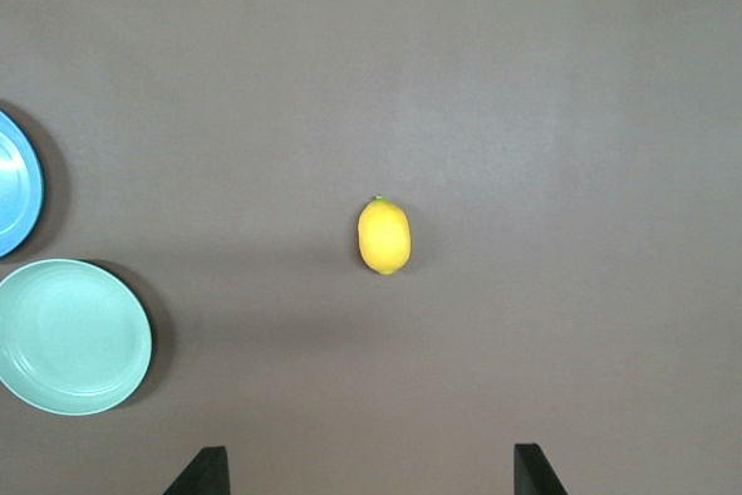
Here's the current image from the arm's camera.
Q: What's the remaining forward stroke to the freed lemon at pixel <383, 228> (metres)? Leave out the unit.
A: 0.388
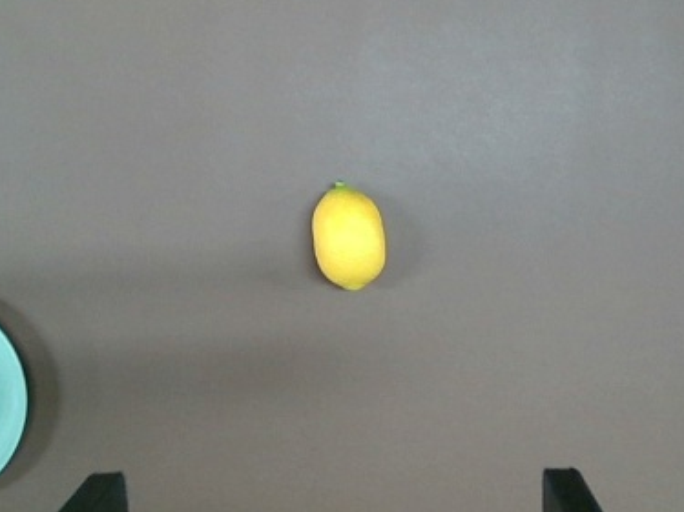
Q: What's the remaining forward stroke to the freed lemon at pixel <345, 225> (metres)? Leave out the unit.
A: 0.414
